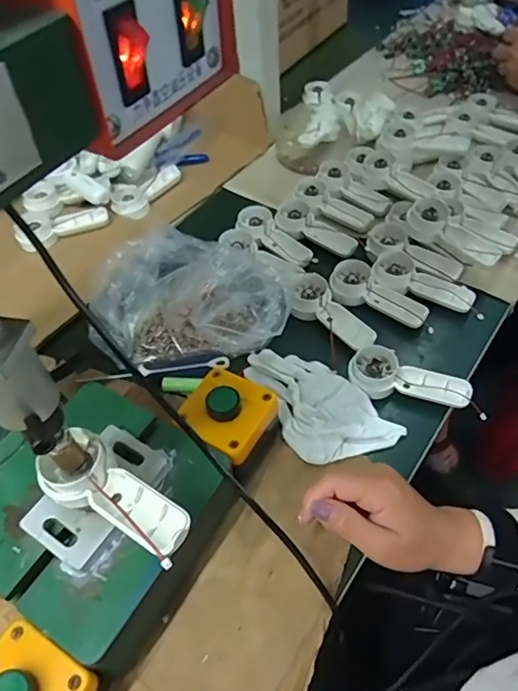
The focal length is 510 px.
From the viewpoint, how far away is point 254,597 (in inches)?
15.28

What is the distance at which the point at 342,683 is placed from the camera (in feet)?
2.170

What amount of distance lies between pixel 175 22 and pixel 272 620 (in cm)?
37.9

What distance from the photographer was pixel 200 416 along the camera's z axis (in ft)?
1.404

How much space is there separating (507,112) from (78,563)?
82.9 cm

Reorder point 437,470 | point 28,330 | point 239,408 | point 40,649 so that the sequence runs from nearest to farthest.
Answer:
point 28,330 → point 40,649 → point 239,408 → point 437,470

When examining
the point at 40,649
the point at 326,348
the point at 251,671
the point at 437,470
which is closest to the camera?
the point at 40,649

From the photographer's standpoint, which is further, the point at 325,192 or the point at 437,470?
the point at 437,470

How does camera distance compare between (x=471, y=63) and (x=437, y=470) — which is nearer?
(x=471, y=63)

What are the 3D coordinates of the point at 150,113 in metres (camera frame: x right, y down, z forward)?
(-0.042, -0.090, 0.199)

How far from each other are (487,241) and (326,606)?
1.398 ft

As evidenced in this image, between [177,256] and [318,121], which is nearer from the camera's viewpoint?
[177,256]

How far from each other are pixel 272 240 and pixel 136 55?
0.445 metres

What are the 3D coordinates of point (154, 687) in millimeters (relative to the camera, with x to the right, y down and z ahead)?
(-73, 239, 356)

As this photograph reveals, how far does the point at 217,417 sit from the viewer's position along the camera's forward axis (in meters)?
0.417

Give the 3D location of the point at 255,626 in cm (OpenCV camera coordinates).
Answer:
(-0.2, 20.8, 37.7)

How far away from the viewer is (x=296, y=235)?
62.7cm

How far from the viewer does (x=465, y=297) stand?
546 millimetres

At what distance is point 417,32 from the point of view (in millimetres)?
992

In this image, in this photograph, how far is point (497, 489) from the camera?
1.139m

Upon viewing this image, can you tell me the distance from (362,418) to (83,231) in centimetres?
42.0

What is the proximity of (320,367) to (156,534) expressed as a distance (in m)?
0.242

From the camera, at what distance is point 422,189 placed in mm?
630
